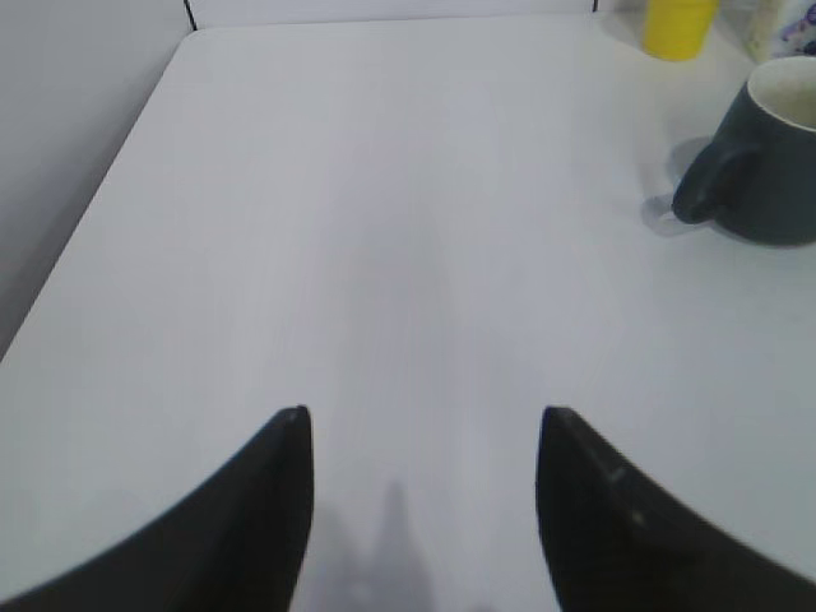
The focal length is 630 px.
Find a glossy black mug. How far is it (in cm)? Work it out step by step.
Position in the image: (749, 181)
Edges: (744, 87), (744, 236)
Size in pixels = 236 − 87 = 149 px
Physical size ≈ 8.8 cm
Distance from the camera = focal length × physical size / size in pixels = 630 × 8.8 / 149 = 37.2 cm
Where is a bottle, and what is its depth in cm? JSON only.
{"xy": [678, 24], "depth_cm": 51.9}
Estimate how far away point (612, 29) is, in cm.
58.6
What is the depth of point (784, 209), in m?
0.366
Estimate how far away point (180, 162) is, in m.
0.479
